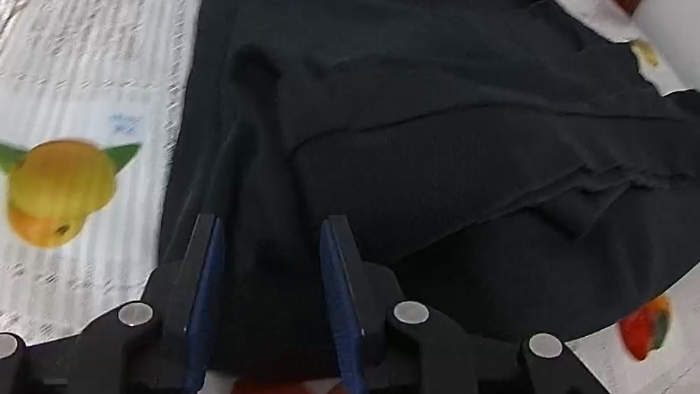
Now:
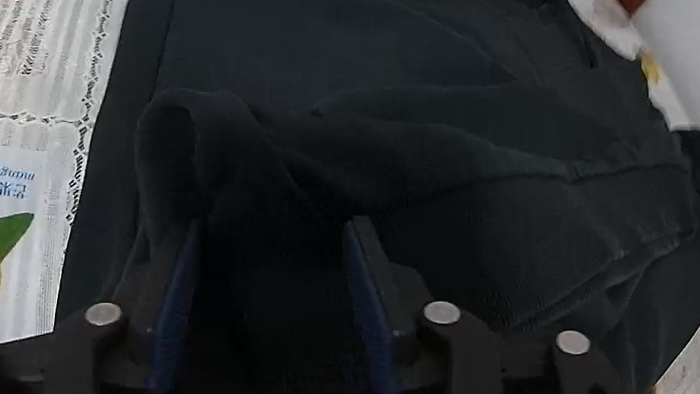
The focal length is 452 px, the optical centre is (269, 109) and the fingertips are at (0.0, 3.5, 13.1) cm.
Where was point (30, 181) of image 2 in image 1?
[138, 122]
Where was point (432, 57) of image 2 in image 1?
[428, 42]
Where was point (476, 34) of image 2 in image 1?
[468, 28]
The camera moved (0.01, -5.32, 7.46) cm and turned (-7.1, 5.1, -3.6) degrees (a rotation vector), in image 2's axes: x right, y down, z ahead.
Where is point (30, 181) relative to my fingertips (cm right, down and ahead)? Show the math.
Match in image 1: (138, 122)
Lens distortion: large, but it mostly cancels out here
Corrected for the turn = (138, 122) rotated by (7.1, -5.1, 3.6) degrees = (93, 56)
Disparity in y = 56 - 181 = -125 px
Pixels from centre = 56 - 109 = -53 px
Depth = (focal length * move down - pixels from centre * move ahead) / disparity = (452 * (-5.32) - (-53) * 7.46) / (-125) = (-2404.64 - (-395.38)) / (-125) = -2009.26 / (-125) = 16.1 cm
Right of the camera ≈ -9.6 cm
Down from the camera ≈ 2.9 cm
Offset = (right, down, depth) - fingertips = (-9.6, 2.9, 16.1) - (0.0, 3.5, 13.1) = (-9.6, -0.6, 3.0) cm
Would the fingertips close on that exact spot? no
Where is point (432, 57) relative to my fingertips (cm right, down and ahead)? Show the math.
Match in image 1: (428, 42)
Lens distortion: small
Corrected for the turn = (428, 42) rotated by (7.1, -5.1, 3.6) degrees = (393, -5)
Disparity in y = -5 - 57 = -62 px
Pixels from centre = -5 - 109 = -114 px
Depth = (focal length * move down - pixels from centre * move ahead) / disparity = (452 * (-5.32) - (-114) * 7.46) / (-62) = (-2404.64 - (-850.44)) / (-62) = -1554.2 / (-62) = 25.1 cm
Right of the camera ≈ 9.5 cm
Down from the camera ≈ -3.0 cm
Offset = (right, down, depth) - fingertips = (9.5, -3.0, 25.1) - (0.0, 3.5, 13.1) = (9.5, -6.5, 12.0) cm
Would the fingertips close on that exact spot? no
